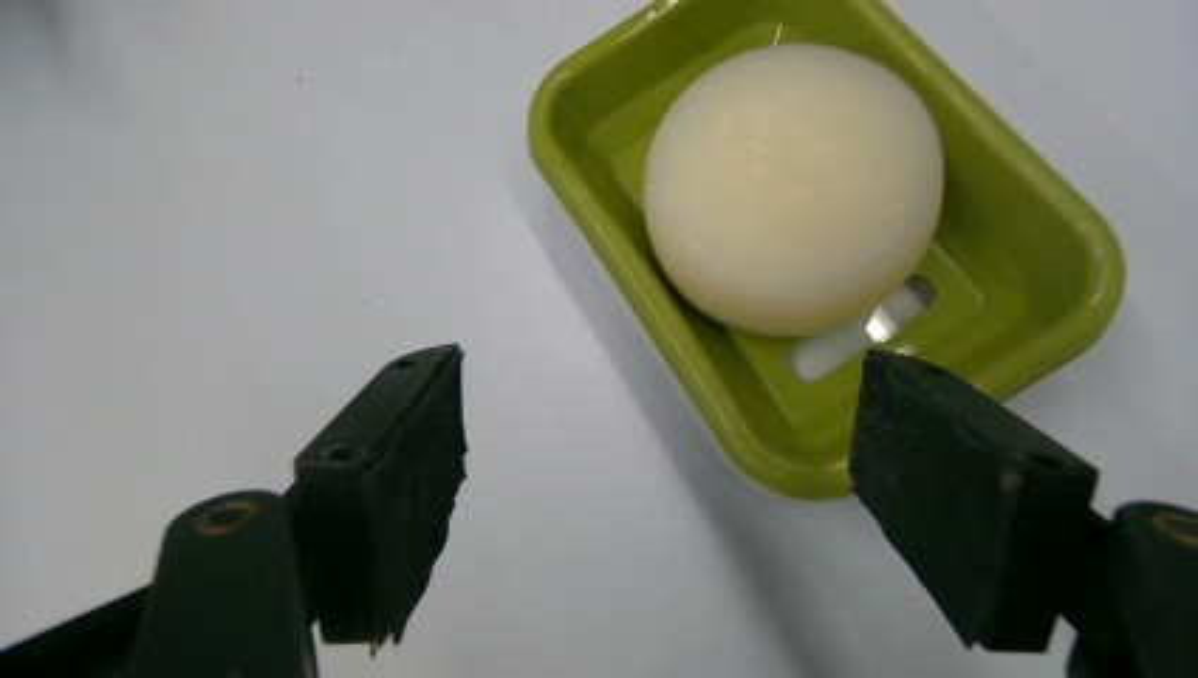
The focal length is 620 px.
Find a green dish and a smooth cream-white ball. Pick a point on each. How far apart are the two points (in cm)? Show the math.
Green dish: pixel (1021, 269), depth ≈ 14.3 cm
Smooth cream-white ball: pixel (795, 165), depth ≈ 12.8 cm
Gap across the image ≈ 6.1 cm
Depth gap = 14.3 − 12.8 = 1.5 cm
Straight-line distance = √(gap across the image² + depth gap²) = √(6.1² + 1.5²) = 6.3 cm
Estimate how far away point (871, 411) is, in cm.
8.8
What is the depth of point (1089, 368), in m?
0.154
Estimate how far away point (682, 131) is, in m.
0.140
